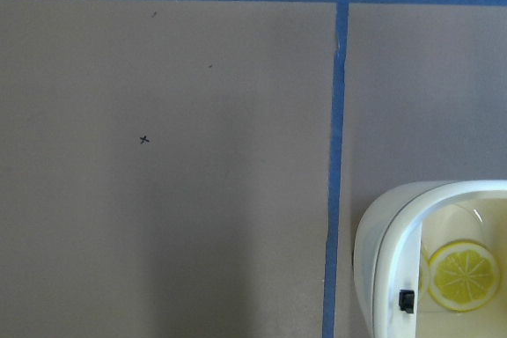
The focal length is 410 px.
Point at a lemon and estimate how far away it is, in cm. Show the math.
Location: (464, 270)
Edges: (464, 241), (464, 311)
Span in the image = 311 − 241 = 70 px
Real span ≈ 6.0 cm
Depth = focal length × real span / span in the image = 410 × 6.0 / 70 = 35.1 cm
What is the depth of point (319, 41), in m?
0.345
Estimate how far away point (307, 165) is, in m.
0.353
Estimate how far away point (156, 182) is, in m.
0.358
